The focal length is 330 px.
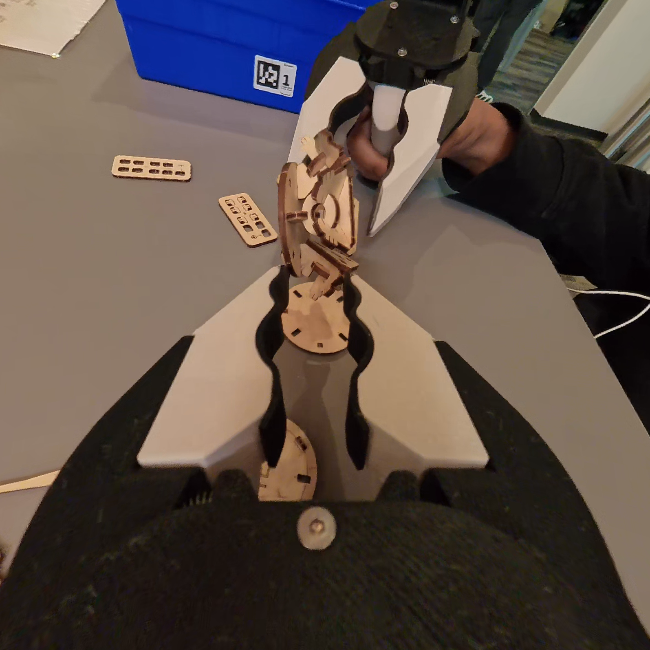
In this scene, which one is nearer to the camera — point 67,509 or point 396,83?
point 67,509

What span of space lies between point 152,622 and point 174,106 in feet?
1.237

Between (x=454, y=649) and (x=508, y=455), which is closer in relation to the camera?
(x=454, y=649)

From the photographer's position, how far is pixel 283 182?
0.130 metres

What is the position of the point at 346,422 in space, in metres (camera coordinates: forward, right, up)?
(0.180, 0.011, -0.051)

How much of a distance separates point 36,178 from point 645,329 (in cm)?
47.2

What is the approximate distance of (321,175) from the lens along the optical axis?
0.129 m

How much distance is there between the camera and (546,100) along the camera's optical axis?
2.439m

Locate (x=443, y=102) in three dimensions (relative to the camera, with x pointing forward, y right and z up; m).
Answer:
(0.186, 0.070, 0.132)

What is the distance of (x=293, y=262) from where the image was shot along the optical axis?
13.7 centimetres

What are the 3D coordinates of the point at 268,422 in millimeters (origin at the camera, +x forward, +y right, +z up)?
(73, -12, -21)

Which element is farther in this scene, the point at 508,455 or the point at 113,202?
the point at 113,202

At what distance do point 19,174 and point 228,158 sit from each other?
0.476 feet

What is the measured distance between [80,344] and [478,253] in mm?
296

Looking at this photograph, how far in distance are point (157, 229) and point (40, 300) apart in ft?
0.257

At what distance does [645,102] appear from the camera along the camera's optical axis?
220.3cm

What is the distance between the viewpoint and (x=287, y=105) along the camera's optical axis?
0.336 meters

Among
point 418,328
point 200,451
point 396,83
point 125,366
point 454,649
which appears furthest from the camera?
point 396,83

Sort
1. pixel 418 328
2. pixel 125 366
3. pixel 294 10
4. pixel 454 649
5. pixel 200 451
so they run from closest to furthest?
pixel 454 649 < pixel 200 451 < pixel 418 328 < pixel 125 366 < pixel 294 10

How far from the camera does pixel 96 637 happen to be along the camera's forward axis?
1.67 inches

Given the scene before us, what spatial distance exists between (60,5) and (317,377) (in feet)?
1.719

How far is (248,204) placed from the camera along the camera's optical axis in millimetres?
248

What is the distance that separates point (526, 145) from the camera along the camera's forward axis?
278 millimetres
